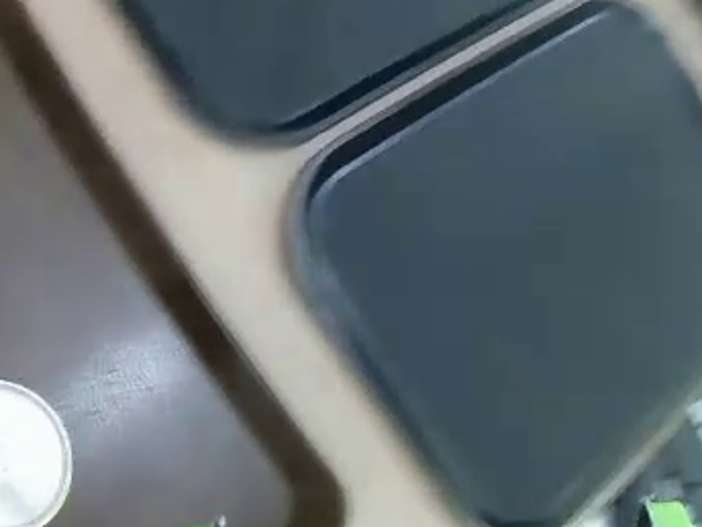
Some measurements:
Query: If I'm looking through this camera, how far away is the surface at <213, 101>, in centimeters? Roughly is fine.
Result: The camera is 38 centimeters from the surface at <213, 101>.
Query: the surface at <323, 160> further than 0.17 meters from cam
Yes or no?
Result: yes
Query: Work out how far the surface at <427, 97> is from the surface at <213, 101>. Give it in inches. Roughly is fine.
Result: The distance is about 5 inches.
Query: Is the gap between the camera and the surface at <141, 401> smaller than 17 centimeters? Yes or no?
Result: no
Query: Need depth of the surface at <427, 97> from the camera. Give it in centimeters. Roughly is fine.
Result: The depth is 43 centimeters.
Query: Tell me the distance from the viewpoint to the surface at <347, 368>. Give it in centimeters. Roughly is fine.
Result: Somewhere near 39 centimeters.
